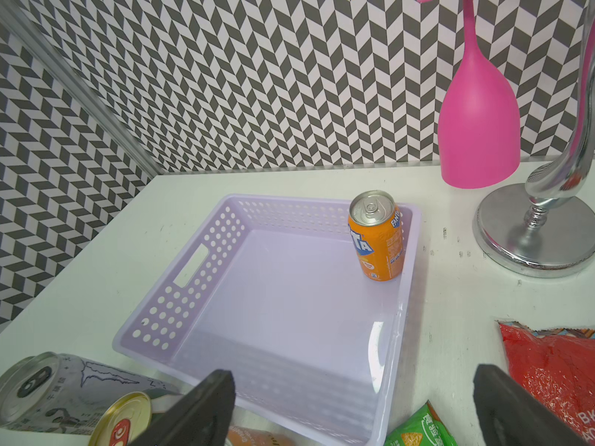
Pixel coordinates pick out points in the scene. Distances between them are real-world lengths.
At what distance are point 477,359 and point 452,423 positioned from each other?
2.68 inches

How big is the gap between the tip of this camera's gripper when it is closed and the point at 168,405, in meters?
0.223

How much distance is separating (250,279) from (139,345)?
16.1 centimetres

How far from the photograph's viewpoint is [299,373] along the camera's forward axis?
0.995 ft

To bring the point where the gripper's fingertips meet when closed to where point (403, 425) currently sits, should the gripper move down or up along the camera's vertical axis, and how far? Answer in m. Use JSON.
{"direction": "down", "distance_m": 0.127}

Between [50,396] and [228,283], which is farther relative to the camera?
[228,283]

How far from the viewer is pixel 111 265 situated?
574 millimetres

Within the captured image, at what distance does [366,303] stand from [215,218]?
0.961 ft

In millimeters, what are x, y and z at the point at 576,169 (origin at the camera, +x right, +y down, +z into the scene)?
(275, -51, 208)

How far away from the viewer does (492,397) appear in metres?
0.068

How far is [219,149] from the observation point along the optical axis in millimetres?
672

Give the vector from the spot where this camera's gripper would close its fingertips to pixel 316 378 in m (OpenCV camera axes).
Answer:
(0.004, 0.119, 0.202)

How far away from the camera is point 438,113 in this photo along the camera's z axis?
0.405m

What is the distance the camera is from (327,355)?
0.993ft

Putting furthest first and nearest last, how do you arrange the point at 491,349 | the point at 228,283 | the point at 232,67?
the point at 232,67
the point at 228,283
the point at 491,349

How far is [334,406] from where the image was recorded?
0.266m

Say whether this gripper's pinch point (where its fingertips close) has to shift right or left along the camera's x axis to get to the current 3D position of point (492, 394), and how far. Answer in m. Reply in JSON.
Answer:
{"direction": "right", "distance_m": 0.041}

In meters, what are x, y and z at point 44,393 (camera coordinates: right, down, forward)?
(-0.209, 0.134, 0.241)

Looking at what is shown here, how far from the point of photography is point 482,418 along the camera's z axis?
2.88 inches

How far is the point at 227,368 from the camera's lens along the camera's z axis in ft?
1.123

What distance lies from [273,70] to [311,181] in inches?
7.93

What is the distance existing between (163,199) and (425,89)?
63.3 cm

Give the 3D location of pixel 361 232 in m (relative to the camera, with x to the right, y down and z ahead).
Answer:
(0.074, 0.010, 0.274)

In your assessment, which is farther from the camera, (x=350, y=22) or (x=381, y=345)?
(x=350, y=22)

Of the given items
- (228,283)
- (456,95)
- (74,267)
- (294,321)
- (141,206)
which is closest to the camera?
(456,95)

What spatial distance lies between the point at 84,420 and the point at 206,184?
0.482 m

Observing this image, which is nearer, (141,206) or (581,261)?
(581,261)
